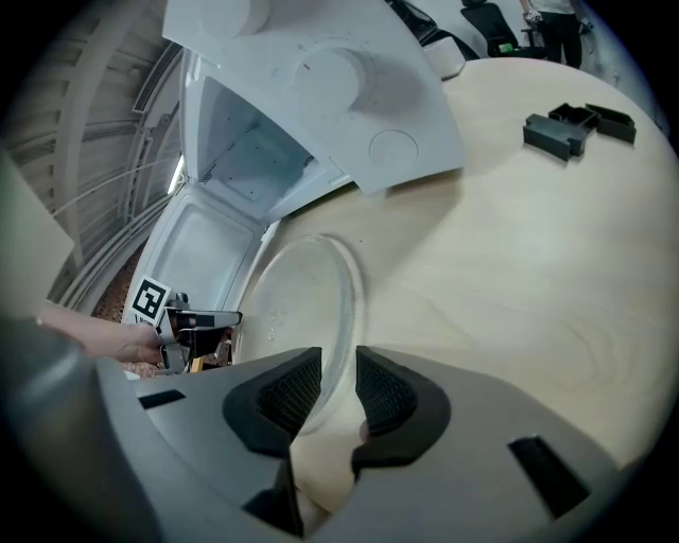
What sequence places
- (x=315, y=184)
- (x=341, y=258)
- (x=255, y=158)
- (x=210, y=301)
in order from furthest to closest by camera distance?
1. (x=255, y=158)
2. (x=210, y=301)
3. (x=315, y=184)
4. (x=341, y=258)

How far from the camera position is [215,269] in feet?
1.07

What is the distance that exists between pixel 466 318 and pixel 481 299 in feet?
0.04

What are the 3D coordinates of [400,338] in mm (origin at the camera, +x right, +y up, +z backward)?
(39, -43, -91)

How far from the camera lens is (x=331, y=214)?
0.22 metres

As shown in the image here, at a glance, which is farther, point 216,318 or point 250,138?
point 250,138

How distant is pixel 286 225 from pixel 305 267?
21.1 centimetres

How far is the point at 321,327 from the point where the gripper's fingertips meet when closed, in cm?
3.3

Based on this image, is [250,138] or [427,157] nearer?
[427,157]

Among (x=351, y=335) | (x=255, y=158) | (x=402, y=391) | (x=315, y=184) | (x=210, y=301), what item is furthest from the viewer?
(x=255, y=158)

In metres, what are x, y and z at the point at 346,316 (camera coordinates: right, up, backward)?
(0.007, -0.037, -0.123)

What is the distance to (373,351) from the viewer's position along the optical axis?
9.5cm

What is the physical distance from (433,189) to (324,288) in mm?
135

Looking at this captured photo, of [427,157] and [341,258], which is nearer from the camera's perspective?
[427,157]

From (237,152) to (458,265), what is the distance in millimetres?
514

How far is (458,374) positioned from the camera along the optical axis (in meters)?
0.07

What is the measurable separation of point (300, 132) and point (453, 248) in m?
0.17

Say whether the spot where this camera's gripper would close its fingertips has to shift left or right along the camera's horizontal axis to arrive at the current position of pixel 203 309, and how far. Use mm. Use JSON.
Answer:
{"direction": "left", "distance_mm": 302}

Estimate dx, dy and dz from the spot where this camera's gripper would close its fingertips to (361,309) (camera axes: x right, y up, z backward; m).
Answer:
(0.026, 0.022, -0.015)

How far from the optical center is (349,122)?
0.278ft

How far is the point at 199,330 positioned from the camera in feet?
0.69

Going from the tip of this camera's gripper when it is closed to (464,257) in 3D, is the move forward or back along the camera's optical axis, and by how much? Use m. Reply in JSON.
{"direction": "back", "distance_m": 0.023}

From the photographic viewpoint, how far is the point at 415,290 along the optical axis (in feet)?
0.32

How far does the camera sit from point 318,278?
165 millimetres

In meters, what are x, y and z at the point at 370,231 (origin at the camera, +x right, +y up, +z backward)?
(0.032, 0.037, -0.151)

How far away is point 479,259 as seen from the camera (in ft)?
0.25
